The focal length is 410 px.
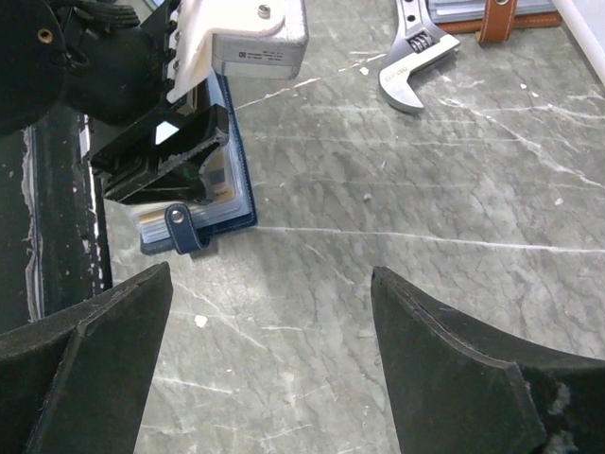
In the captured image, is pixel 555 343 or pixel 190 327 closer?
pixel 555 343

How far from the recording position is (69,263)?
0.353 metres

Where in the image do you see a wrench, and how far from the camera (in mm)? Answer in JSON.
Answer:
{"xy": [415, 47], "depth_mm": 328}

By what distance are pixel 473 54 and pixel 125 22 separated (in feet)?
0.860

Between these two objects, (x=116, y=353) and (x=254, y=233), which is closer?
(x=116, y=353)

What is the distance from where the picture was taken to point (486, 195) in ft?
0.989

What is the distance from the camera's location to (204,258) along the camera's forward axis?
0.331 meters

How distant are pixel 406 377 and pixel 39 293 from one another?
353 millimetres

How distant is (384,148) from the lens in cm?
32.5

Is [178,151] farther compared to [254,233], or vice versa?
[254,233]

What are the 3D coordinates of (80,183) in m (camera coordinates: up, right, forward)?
(0.041, -0.207, 0.373)

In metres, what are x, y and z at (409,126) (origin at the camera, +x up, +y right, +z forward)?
(0.079, 0.084, 0.326)

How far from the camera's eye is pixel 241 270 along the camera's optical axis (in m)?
0.322

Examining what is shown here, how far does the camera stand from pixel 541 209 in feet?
0.958

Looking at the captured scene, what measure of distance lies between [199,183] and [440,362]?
8.83 inches

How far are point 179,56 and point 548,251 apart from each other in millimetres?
263

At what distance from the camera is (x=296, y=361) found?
0.973 ft

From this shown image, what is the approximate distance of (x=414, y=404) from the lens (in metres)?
0.102
